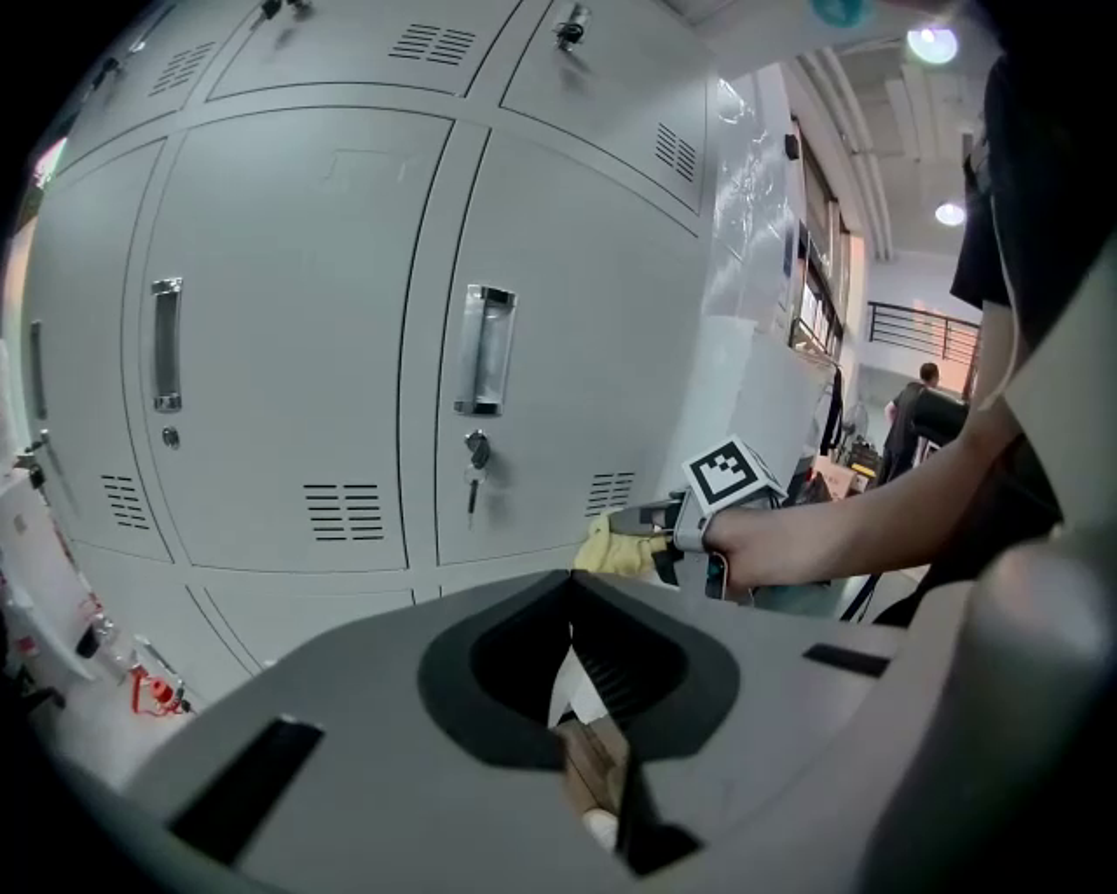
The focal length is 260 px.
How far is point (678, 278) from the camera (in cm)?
27.0
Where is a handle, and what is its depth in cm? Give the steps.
Position in the image: (491, 308)
Edge pixels: (461, 349), (508, 353)
Size in the image = √((508 - 461)² + (353 - 349)²) = 47 px
Physical size ≈ 3.9 cm
Depth = focal length · physical size / size in the image = 260 · 3.9 / 47 = 21.6 cm
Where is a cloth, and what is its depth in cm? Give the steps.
Position in the image: (615, 554)
Edge pixels: (587, 540), (653, 565)
Size in the image = √((653 - 587)² + (565 - 540)²) = 71 px
Physical size ≈ 8.6 cm
Depth = focal length · physical size / size in the image = 260 · 8.6 / 71 = 31.5 cm
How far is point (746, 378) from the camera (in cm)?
29.9
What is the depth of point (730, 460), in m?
0.23
